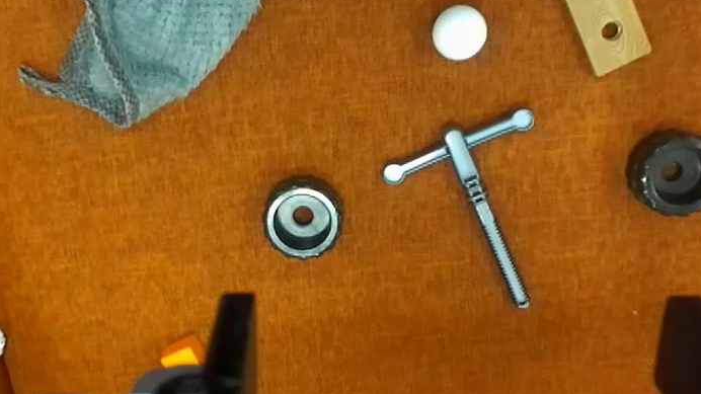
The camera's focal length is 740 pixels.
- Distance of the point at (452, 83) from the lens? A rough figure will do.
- 54 centimeters
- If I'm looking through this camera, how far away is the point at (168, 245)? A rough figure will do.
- 57 centimeters
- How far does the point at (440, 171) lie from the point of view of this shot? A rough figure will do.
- 56 centimeters
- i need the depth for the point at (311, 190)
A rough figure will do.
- 54 centimeters
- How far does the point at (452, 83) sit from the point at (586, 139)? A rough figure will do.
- 11 centimeters
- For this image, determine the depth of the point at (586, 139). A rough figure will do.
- 55 centimeters
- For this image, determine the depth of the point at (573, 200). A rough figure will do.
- 56 centimeters
